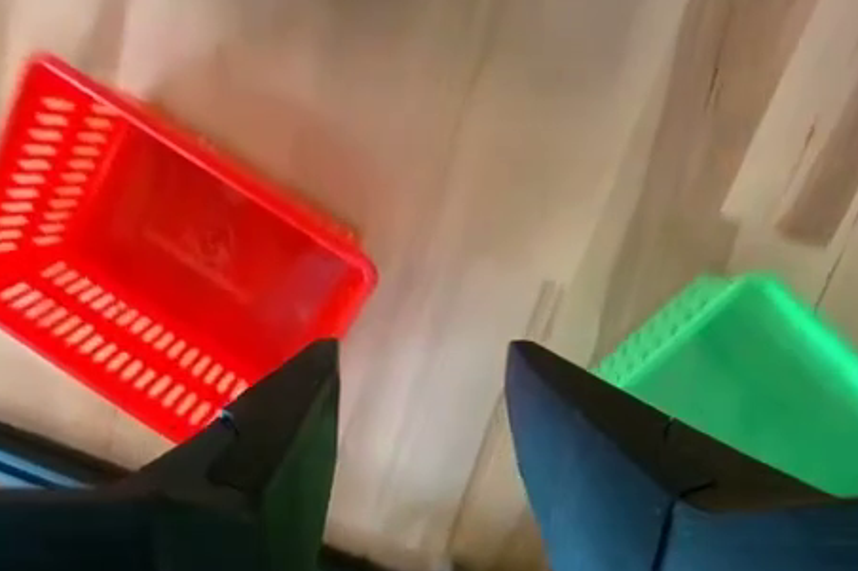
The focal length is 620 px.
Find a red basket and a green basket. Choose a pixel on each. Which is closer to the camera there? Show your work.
Red basket: pixel (160, 274), depth ~ 30.1 cm
Green basket: pixel (735, 361), depth ~ 26.3 cm
Compare the depths: 26.3 < 30.1
Answer: green basket
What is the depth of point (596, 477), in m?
0.07
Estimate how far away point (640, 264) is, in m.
0.26
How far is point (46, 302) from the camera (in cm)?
27.2
